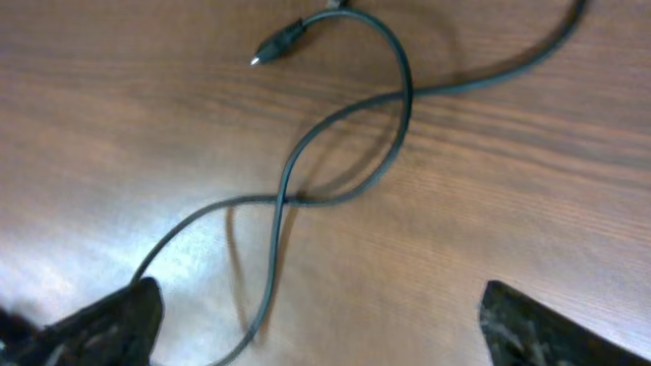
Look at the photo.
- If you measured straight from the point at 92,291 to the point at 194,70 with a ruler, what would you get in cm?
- 27.5 centimetres
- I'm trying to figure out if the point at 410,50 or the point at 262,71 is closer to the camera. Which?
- the point at 410,50
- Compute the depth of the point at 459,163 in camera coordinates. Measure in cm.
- 20.7 centimetres
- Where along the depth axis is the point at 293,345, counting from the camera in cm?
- 25.8 centimetres
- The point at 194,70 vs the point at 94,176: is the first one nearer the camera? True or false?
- true
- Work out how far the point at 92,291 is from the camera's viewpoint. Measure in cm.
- 36.8 centimetres
